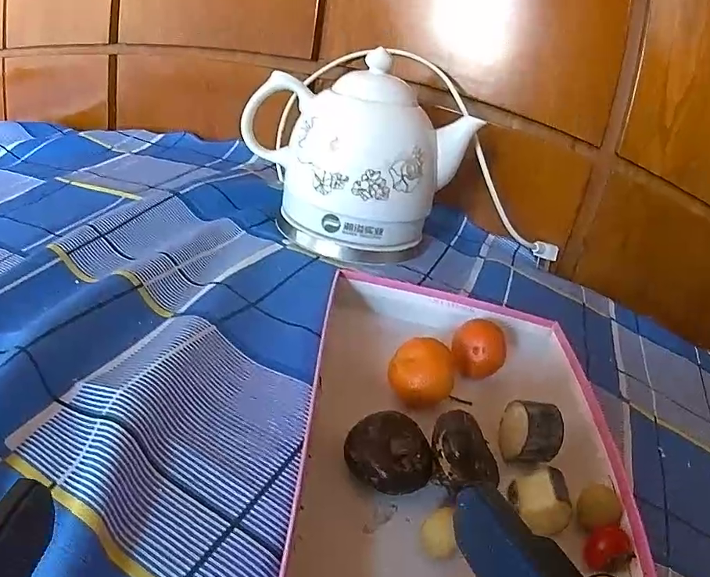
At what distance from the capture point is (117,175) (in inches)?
21.53

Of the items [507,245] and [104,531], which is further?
[507,245]

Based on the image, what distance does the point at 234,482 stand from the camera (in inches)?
8.31

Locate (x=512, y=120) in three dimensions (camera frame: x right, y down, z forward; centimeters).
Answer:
(20.0, -20.5, 54.5)

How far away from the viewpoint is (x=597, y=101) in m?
0.491

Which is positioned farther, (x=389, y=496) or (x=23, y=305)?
(x=23, y=305)

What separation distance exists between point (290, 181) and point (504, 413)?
0.292 metres

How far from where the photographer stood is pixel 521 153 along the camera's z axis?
553mm

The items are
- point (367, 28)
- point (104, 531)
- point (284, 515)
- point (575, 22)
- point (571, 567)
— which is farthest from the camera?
point (367, 28)

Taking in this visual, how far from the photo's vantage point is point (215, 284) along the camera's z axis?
0.351 metres

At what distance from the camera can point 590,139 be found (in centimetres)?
51.3

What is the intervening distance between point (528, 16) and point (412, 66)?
16.3 centimetres

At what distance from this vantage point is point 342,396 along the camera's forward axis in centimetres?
28.0

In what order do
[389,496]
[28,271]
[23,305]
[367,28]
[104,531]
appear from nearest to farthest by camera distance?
[104,531] < [389,496] < [23,305] < [28,271] < [367,28]

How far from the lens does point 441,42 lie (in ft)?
1.746

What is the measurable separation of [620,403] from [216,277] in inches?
13.96

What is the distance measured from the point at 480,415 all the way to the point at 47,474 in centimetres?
25.5

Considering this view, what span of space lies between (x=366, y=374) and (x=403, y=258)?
7.67 inches

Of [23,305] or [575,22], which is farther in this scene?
[575,22]

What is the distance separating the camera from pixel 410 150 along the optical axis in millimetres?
420

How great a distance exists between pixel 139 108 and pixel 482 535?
82.0 centimetres

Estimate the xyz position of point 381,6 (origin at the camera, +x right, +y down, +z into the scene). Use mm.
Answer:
(51, -356, 536)

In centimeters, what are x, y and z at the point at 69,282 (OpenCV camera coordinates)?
(-21.6, -0.9, 32.2)
